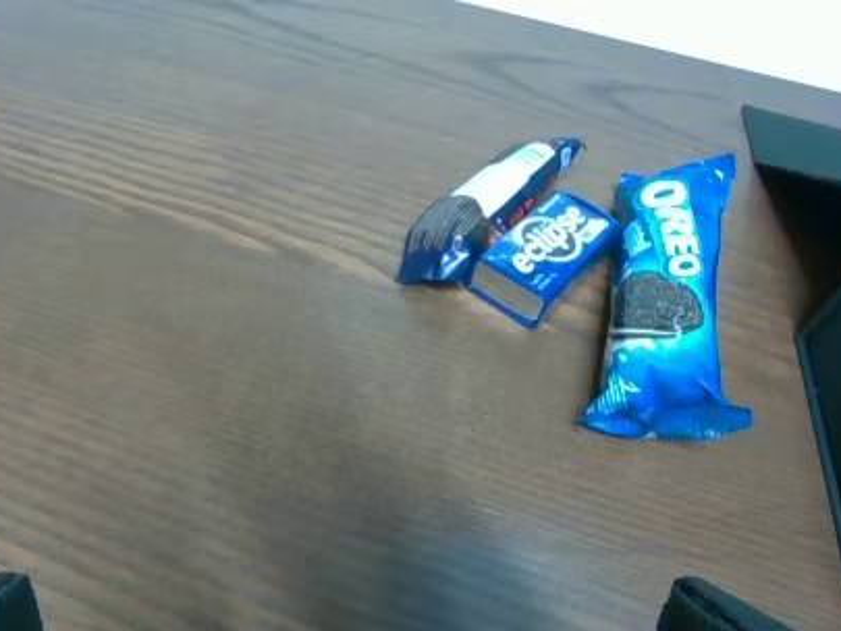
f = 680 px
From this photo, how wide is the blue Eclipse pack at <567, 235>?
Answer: 3.6cm
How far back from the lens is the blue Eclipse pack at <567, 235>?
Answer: 31.5cm
